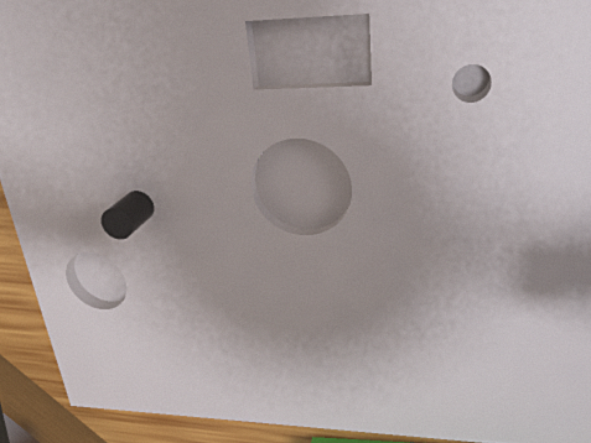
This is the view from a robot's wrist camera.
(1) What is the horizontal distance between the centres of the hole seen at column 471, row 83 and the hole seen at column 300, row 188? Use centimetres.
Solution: 5
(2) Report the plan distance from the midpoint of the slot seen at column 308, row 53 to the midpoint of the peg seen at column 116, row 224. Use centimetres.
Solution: 6
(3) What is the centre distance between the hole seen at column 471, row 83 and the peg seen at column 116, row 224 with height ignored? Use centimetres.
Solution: 9
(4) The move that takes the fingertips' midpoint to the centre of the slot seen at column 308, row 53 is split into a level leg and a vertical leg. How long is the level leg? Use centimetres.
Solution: 5
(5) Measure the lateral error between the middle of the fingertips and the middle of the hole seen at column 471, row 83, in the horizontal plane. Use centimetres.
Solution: 5
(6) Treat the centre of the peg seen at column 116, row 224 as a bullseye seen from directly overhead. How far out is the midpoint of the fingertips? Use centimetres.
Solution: 6
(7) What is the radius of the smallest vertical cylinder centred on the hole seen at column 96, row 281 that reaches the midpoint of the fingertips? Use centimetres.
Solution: 8
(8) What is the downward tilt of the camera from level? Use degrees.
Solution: 62
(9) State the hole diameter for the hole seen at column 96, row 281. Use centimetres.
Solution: 2
